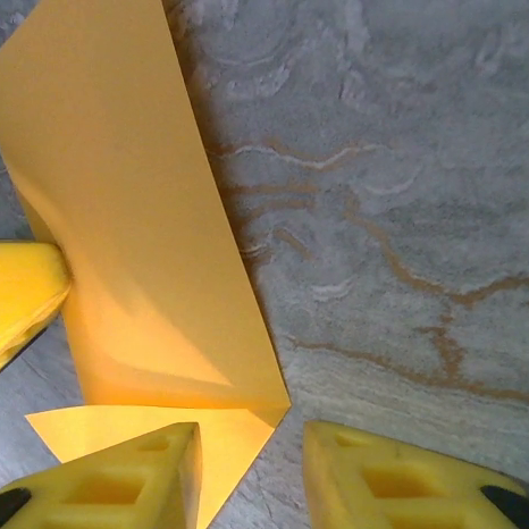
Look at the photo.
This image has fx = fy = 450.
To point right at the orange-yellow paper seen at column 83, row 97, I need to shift thirty-nine millimetres left and sixty-five millimetres up.
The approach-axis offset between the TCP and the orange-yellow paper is forty millimetres.
